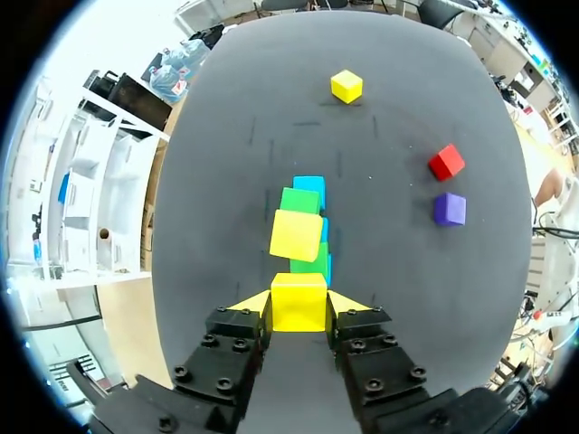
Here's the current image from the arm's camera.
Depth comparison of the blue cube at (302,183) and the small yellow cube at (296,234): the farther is the blue cube.
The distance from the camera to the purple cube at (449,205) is 154 mm.
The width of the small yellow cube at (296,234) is 31 mm.
